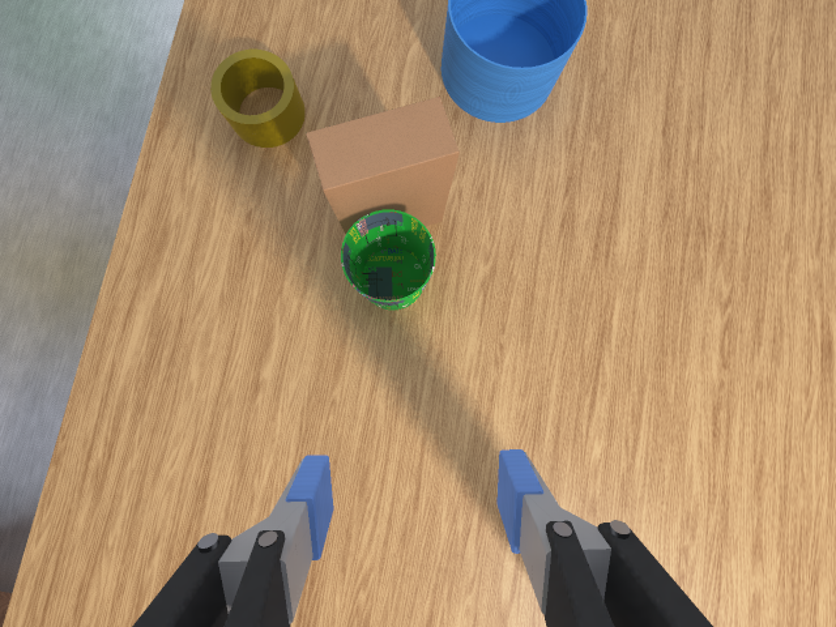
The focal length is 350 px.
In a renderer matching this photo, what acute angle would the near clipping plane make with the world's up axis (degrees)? 83 degrees
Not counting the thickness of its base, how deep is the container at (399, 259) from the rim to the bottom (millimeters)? 104 millimetres
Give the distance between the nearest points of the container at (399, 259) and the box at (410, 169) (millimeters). 7 millimetres
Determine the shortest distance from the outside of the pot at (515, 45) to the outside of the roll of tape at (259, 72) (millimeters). 192 millimetres
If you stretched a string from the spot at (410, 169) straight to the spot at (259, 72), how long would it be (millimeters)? 307 millimetres
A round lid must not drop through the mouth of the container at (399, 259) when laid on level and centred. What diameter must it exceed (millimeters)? 89 millimetres
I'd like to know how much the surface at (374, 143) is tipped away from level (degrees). 0 degrees
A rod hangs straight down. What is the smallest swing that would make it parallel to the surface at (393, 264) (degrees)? 90 degrees
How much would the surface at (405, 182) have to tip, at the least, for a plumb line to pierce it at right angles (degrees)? 90 degrees
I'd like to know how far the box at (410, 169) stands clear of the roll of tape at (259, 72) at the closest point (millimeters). 117 millimetres
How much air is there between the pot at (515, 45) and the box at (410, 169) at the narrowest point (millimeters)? 115 millimetres
